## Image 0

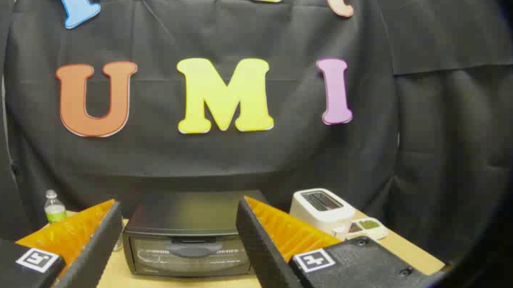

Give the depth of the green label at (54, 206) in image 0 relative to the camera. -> 409 mm
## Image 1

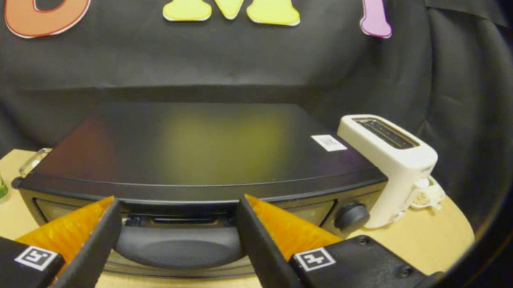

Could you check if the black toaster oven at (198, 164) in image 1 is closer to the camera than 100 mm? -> nope
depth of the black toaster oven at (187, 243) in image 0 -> 397 mm
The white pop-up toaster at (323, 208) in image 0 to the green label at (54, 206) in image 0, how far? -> 714 mm
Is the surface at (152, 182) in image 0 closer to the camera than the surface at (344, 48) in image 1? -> nope
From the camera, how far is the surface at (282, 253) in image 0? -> 94 mm
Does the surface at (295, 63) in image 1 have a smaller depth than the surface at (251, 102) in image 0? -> yep
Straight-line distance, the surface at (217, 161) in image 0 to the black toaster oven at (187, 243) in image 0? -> 441 mm
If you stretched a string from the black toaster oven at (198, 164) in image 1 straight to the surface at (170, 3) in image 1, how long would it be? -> 451 mm
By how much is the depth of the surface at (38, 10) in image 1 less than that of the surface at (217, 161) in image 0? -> 549 mm
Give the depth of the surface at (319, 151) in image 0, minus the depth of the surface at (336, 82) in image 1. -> 332 mm
